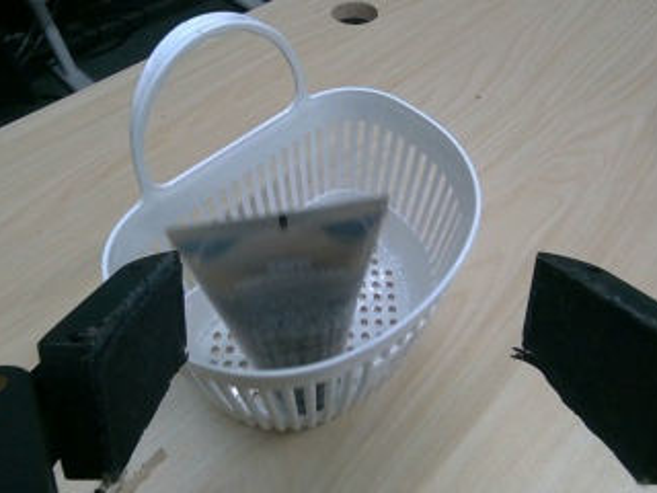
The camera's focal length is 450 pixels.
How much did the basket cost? I can't tell the basket's price from this photo.
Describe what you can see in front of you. A white plastic basket with slotted sides and a tall loop handle sits on a light wood-grain surface. A blurry, greyish tube-like item with printing on it is inside the basket. Two dark gripper fingers reach in from the left and right, and there is a round hole in the surface near the top.
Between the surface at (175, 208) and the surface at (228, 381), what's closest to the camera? the surface at (228, 381)
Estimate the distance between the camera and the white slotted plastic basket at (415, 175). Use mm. 238 millimeters
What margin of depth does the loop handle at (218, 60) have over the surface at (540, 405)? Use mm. 182 millimeters
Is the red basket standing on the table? The basket is white, not red.
